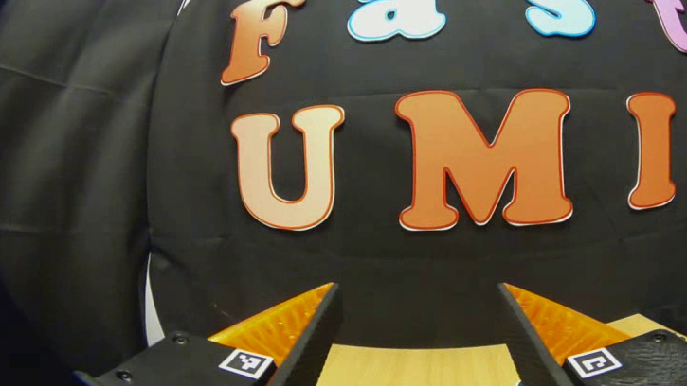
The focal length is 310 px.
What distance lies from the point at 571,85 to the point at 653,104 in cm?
29.1

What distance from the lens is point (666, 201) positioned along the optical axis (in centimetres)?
48.2

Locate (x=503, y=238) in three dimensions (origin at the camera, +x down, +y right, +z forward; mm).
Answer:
(137, 375, 649)

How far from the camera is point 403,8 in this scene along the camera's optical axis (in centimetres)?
68.2

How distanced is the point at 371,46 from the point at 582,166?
656 millimetres

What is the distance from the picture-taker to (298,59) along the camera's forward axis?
79.2 cm

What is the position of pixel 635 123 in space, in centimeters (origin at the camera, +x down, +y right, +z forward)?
(-18.6, 76.3, 50.4)

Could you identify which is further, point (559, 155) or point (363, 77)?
point (363, 77)

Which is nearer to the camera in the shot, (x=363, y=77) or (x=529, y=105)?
(x=529, y=105)

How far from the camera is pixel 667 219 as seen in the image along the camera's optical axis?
491mm

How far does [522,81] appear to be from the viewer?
601mm

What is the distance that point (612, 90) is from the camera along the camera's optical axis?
51.7cm

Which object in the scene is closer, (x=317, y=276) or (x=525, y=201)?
(x=525, y=201)

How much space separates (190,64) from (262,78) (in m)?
0.39

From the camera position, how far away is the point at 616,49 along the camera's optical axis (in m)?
0.49

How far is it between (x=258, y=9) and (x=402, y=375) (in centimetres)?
133.1

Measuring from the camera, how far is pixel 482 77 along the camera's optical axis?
64.0 centimetres

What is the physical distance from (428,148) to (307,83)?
386 millimetres

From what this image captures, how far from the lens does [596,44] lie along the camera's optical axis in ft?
1.69

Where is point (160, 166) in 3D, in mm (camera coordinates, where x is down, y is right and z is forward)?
(-81, -685, 971)

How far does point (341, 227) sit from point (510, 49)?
679mm
